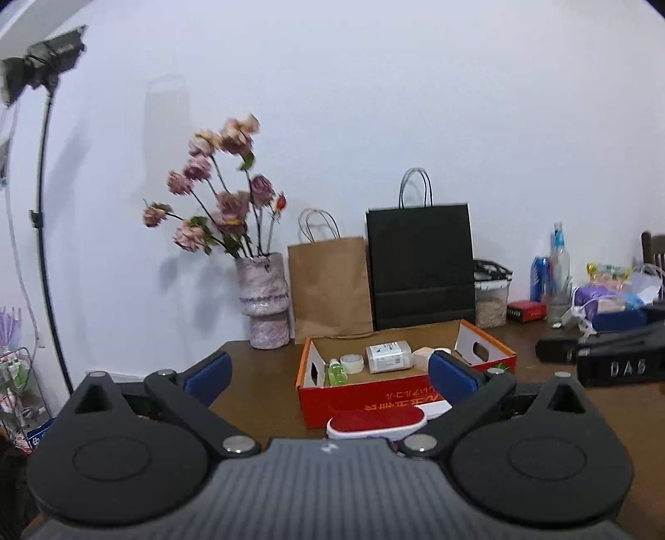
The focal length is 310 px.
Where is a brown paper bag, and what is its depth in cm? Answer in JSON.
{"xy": [328, 271], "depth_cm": 79.3}
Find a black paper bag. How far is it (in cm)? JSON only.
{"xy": [421, 250], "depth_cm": 72.0}
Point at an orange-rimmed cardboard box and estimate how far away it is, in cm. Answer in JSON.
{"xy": [393, 389], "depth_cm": 39.8}
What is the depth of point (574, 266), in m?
0.786
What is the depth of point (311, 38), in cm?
76.3
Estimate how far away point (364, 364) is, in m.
0.617
